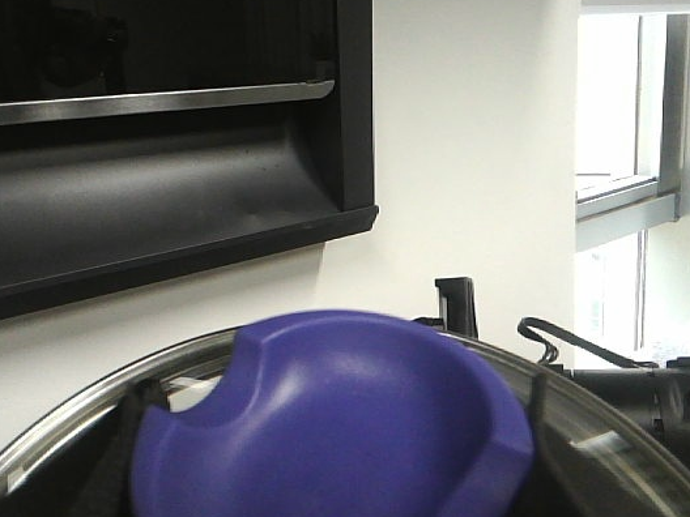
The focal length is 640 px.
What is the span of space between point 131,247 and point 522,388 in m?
0.349

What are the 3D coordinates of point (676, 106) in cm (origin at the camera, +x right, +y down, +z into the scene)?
(78.2, -36.0, 155.2)

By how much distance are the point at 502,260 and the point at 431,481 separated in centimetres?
70.8

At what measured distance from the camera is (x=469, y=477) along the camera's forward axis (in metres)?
0.087

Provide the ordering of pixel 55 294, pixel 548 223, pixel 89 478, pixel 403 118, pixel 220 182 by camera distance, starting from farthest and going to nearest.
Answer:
pixel 548 223, pixel 403 118, pixel 220 182, pixel 55 294, pixel 89 478

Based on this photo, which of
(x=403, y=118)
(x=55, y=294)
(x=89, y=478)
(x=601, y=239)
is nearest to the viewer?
(x=89, y=478)

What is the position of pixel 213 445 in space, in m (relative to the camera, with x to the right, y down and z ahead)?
(-0.018, 0.026, 0.090)

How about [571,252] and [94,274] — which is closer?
[94,274]

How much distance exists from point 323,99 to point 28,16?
222mm

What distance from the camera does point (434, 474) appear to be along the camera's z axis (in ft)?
0.305

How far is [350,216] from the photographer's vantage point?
0.548 metres

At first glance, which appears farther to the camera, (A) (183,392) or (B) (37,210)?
(B) (37,210)

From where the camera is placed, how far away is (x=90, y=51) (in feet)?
1.380

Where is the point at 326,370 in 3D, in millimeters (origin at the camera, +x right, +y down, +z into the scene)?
(-3, 18, 102)

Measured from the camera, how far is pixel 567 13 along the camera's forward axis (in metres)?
0.743

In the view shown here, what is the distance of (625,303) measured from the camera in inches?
69.16

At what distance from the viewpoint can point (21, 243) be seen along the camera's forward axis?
422 millimetres

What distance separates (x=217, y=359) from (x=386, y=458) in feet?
0.349

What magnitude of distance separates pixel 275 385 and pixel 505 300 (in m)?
0.726

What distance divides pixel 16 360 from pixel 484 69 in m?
0.524

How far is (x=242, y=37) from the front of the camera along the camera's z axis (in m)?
0.479

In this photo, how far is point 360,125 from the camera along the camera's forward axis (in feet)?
1.738
